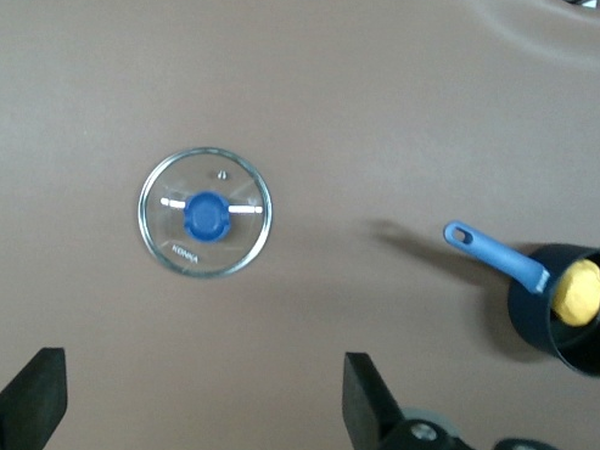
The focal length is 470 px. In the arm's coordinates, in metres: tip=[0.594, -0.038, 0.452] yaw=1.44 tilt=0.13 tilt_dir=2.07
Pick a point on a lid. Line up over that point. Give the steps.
Lid: pixel (203, 212)
Where the gripper would land: (190, 246)
Offset right in the picture ~ 0.017 m
Offset up in the picture ~ 0.046 m
Picture right, in the arm's axes = (cos(yaw), sin(yaw)) = (cos(1.44), sin(1.44)) = (0.130, 0.991)
Picture up, in the arm's axes = (-sin(yaw), cos(yaw)) = (-0.991, 0.130)
Move = offset right * picture right + offset up * picture up = 0.017 * (0.130, 0.991) + 0.046 * (-0.991, 0.130) = (-0.043, 0.023) m
Target = tip + move = (0.594, -0.038) + (-0.043, 0.023) = (0.551, -0.015) m
Distance to move = sqrt((-0.043)**2 + 0.023**2) = 0.049 m
Lined up before moving (within 0.02 m)? 0.049 >= 0.02, so no
